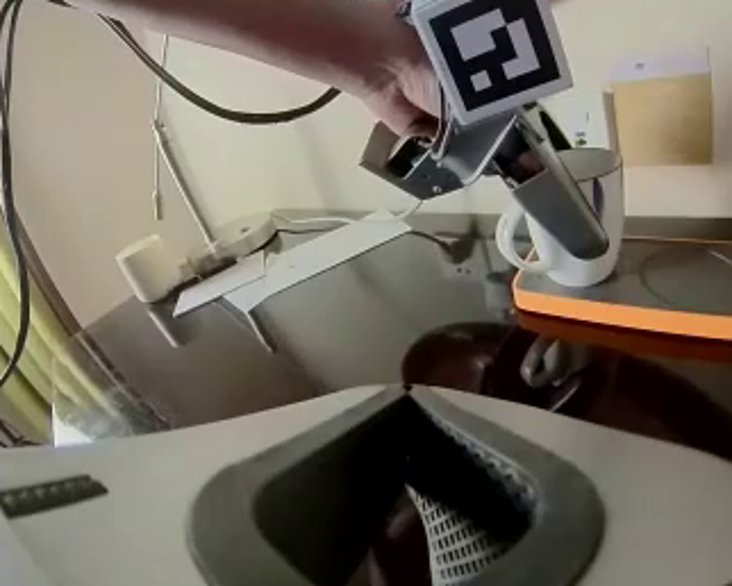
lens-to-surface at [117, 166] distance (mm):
991
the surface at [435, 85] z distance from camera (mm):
166
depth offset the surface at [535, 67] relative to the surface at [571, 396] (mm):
-70
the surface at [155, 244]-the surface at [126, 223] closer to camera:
surface at [155, 244]
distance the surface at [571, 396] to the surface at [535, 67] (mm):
194
